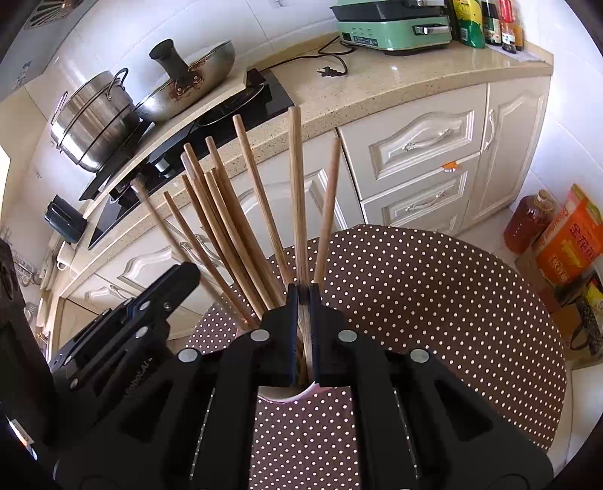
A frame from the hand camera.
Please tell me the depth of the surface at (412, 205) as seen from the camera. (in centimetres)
60.7 centimetres
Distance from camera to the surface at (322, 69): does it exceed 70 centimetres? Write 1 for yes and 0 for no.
0
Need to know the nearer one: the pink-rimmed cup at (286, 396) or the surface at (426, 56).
The pink-rimmed cup at (286, 396)
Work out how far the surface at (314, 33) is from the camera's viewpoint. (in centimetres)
62.2 centimetres
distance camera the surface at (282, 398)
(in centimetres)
13.4 centimetres
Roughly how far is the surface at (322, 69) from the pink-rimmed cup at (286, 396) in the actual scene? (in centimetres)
50.6 centimetres
